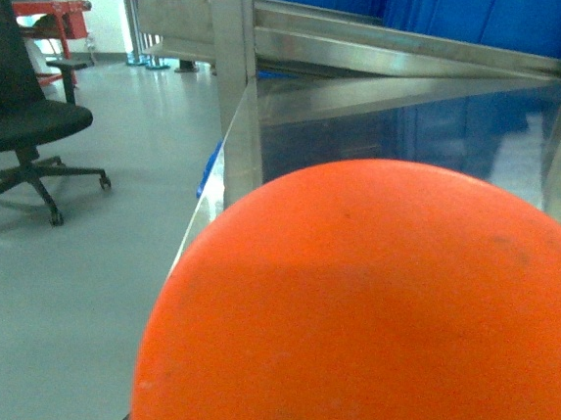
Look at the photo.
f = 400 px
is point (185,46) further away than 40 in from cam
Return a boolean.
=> False
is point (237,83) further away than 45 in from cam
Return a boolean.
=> False
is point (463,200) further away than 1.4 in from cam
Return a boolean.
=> True
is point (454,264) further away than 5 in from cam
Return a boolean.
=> False
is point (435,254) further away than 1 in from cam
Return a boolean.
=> True
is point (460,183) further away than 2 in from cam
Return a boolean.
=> True
